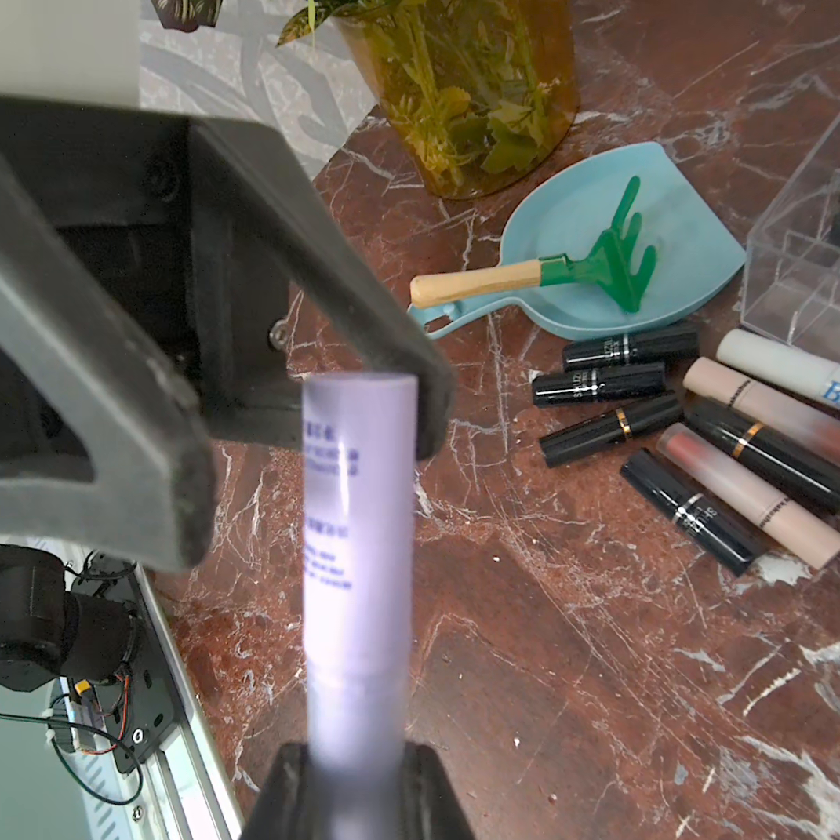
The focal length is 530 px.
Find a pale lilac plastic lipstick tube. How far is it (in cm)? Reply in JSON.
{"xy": [356, 409], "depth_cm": 7.3}
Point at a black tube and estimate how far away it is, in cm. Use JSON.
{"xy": [680, 500], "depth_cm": 28.2}
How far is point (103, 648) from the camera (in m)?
0.440
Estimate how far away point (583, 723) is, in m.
0.284
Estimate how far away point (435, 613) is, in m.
0.347
